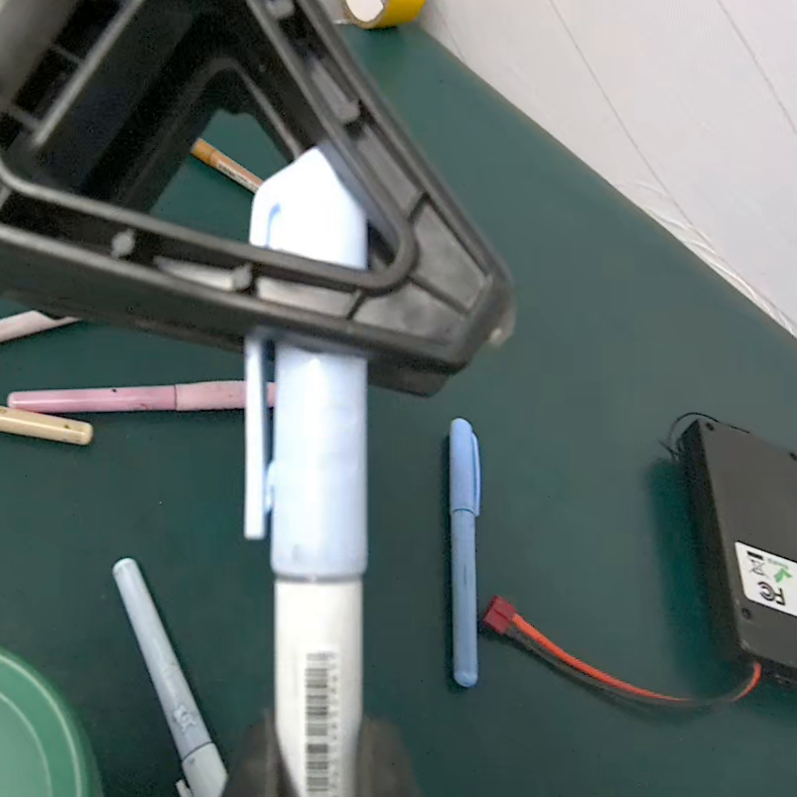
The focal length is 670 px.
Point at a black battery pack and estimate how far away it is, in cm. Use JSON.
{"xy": [777, 606], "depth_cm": 33.4}
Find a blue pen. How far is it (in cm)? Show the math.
Position in the image: (466, 462)
Opposite edges: (464, 420), (464, 687)
Apparent size = 687 − 420 = 267 px
True size ≈ 13.6 cm
Depth = focal length × true size / apparent size = 670 × 13.6 / 267 = 34.1 cm
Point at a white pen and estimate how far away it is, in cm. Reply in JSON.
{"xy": [201, 767], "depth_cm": 24.4}
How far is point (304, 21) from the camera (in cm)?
8.9
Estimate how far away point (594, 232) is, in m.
0.570
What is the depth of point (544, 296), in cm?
49.8
